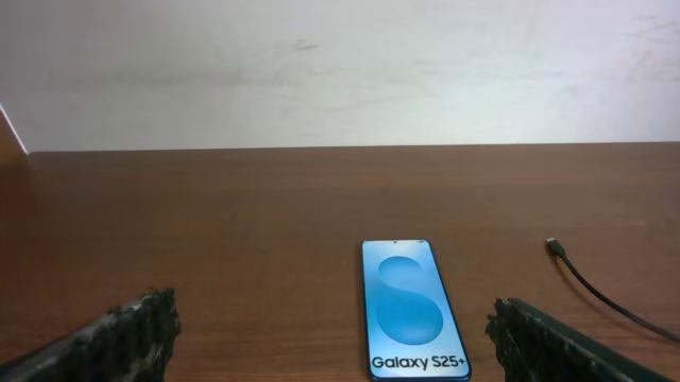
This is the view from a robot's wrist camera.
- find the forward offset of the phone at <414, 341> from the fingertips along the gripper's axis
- The gripper's remaining advance to be level with the phone at <414, 341> is 124mm.
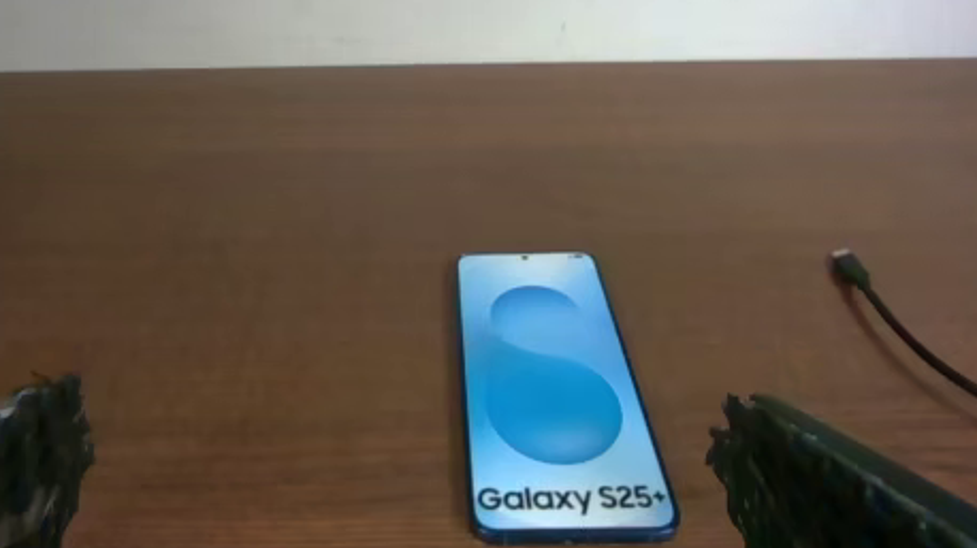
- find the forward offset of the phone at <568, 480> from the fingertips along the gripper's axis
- The gripper's remaining advance to be level with the phone at <568, 480> is 115mm.
